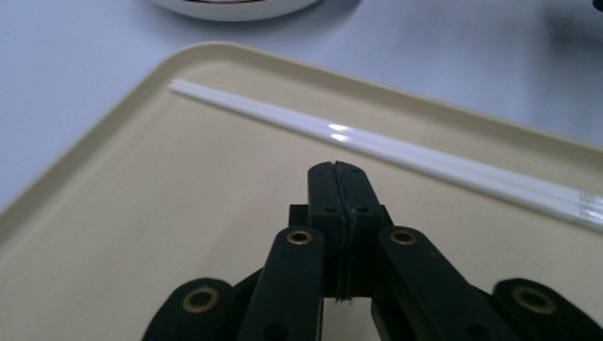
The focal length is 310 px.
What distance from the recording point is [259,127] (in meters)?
0.16

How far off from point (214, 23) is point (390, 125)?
0.14m

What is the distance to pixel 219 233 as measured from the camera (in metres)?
0.13

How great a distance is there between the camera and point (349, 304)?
10.2 cm

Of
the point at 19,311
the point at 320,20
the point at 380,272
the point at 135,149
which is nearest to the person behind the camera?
the point at 380,272

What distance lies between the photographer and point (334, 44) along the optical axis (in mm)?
198

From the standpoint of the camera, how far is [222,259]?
0.13 meters

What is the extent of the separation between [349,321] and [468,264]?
55mm

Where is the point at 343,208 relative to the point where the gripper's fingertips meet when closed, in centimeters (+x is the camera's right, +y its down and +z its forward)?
(0.1, 0.2, -3.7)

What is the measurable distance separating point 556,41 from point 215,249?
0.775ft

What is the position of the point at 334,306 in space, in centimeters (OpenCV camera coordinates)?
(1.1, 4.6, 10.3)

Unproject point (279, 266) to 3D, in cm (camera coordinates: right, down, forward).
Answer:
(-0.4, 1.9, 6.0)

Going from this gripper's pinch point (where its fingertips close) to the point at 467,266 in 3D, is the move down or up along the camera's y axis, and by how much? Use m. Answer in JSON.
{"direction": "down", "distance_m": 0.031}

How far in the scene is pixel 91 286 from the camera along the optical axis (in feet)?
0.40

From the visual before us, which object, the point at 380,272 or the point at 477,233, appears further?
the point at 477,233

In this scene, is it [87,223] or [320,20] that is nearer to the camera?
[87,223]

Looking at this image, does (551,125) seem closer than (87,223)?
No

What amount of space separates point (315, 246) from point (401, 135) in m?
0.11

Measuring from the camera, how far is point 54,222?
136 mm

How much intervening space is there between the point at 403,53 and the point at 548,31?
0.320 feet

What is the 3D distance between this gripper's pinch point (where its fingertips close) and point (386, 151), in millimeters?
52

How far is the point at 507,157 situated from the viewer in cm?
14.8

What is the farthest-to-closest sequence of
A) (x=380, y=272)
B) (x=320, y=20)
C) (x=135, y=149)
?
(x=320, y=20), (x=135, y=149), (x=380, y=272)

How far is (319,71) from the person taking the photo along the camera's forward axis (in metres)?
0.17

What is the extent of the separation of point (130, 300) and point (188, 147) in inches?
2.89

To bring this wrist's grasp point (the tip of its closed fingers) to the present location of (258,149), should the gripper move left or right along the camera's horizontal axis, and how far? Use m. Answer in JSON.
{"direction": "left", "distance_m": 0.031}

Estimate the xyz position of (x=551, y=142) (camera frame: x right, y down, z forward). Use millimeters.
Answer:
(117, -13, 143)
